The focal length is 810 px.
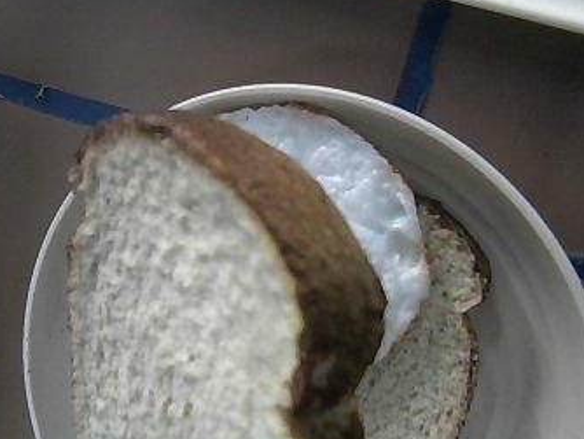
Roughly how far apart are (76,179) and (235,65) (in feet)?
0.402

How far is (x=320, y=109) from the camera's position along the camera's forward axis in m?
0.249

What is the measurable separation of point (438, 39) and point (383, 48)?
0.055 ft

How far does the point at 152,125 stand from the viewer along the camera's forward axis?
0.144 m

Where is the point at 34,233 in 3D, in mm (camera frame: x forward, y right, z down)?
(320, -104, 5)

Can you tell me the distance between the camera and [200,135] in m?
0.140

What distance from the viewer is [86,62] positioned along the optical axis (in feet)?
0.992

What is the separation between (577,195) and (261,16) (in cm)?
11.5

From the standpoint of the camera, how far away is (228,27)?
281mm

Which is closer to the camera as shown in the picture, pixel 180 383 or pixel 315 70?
pixel 180 383

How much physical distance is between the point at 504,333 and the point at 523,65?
3.10 inches

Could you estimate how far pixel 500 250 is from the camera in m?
0.241

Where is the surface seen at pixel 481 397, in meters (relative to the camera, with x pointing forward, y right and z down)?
(0.257, 0.058, 0.055)

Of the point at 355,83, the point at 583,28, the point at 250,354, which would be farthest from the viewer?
the point at 355,83

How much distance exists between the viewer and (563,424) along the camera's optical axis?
23.5 centimetres

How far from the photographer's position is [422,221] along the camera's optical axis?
0.244m

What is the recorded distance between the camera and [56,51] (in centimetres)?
30.7

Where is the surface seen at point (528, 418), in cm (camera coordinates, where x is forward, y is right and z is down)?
(24.8, 7.0, 5.9)

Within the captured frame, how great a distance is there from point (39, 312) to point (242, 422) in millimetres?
179

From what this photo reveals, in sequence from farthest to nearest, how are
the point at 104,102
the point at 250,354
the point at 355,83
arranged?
1. the point at 104,102
2. the point at 355,83
3. the point at 250,354

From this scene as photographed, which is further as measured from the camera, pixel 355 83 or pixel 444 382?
pixel 355 83

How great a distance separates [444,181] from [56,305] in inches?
5.75

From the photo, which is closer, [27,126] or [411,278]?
[411,278]
